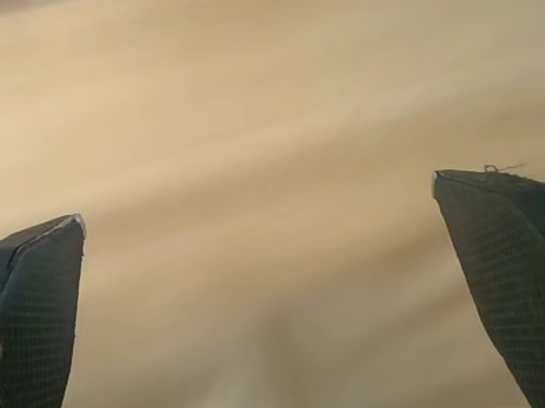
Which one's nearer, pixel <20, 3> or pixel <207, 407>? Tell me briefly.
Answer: Pixel <207, 407>, I think.
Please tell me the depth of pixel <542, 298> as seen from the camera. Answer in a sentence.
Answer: I'd estimate 3.0 inches.
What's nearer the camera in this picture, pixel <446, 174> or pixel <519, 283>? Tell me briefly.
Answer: pixel <519, 283>
